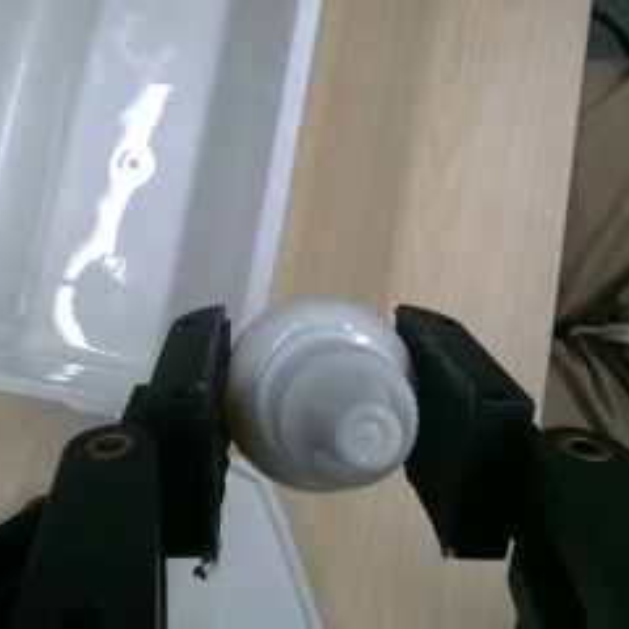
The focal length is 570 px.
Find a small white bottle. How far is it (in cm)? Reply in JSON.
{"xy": [323, 394], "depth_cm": 8.0}
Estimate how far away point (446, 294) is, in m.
0.296
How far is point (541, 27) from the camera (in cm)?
31.0
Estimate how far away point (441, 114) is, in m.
0.307
